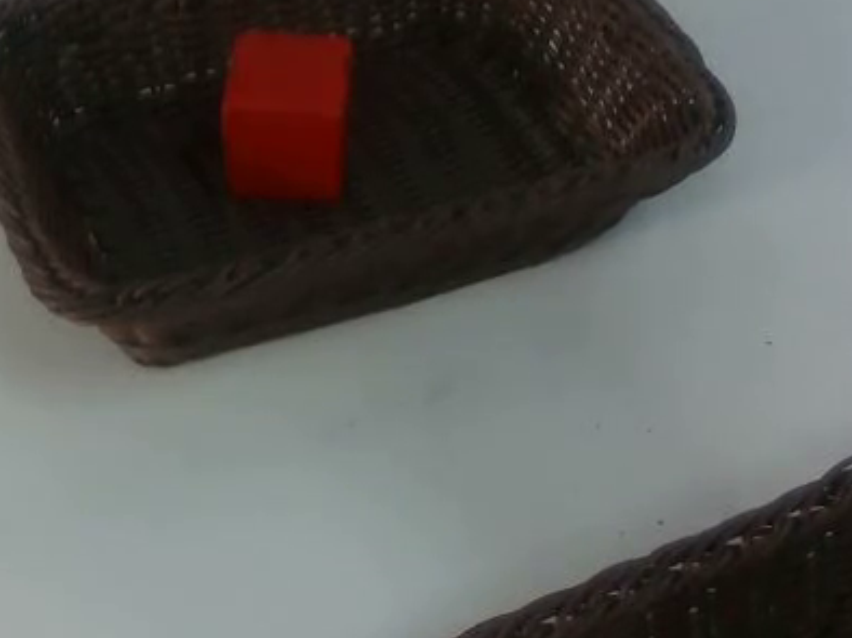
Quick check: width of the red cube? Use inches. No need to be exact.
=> 2 in
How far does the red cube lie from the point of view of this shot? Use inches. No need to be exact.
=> 22 in
